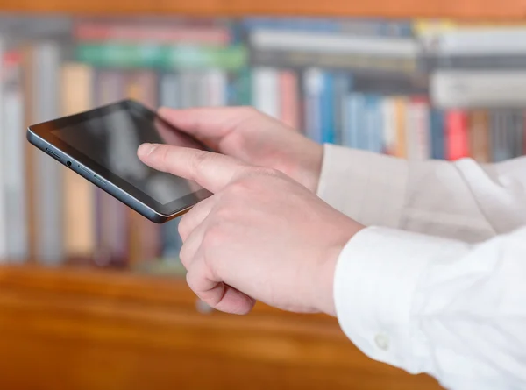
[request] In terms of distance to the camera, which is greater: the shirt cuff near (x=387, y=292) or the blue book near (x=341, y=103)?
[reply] blue book
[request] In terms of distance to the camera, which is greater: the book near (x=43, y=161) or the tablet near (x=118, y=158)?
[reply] book
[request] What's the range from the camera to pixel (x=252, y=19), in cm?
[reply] 122.3
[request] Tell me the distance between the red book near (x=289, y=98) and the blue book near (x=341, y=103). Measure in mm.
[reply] 59
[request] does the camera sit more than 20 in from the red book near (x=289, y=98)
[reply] Yes.
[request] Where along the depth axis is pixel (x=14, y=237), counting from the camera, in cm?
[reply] 131.5
